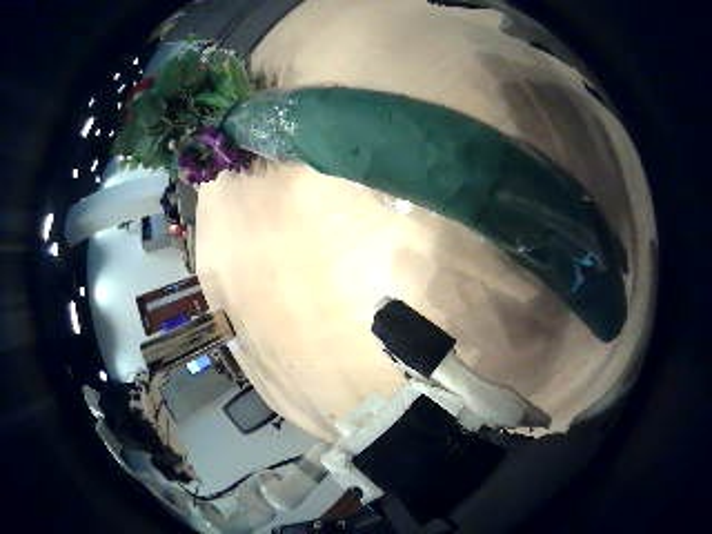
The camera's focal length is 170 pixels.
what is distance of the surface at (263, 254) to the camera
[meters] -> 0.184
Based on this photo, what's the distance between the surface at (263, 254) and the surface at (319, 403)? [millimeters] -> 257
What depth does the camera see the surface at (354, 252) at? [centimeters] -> 11.5
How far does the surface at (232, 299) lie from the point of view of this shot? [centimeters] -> 31.6
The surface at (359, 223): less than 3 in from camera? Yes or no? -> no
